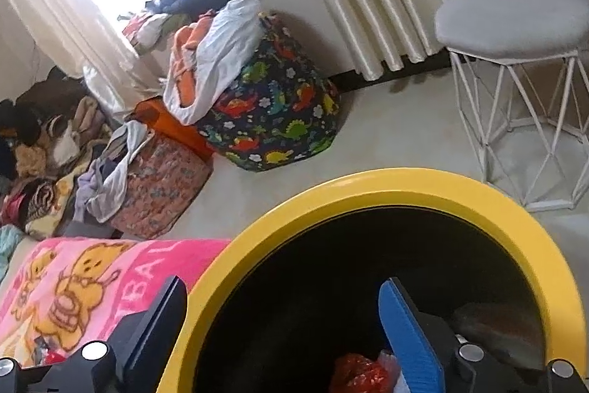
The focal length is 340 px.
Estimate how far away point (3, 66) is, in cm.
184.6
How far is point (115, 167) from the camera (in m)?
1.339
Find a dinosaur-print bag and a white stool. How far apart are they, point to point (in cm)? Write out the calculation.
Dinosaur-print bag: at (274, 117), depth ≈ 113.8 cm
White stool: at (506, 24), depth ≈ 43.2 cm
Offset across the image ≈ 40.9 cm
Depth offset = 113.8 − 43.2 = 70.6 cm
Straight-line distance = √(offset across the image² + depth offset²) = √(40.9² + 70.6²) = 81.6 cm
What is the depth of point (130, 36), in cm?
156.1
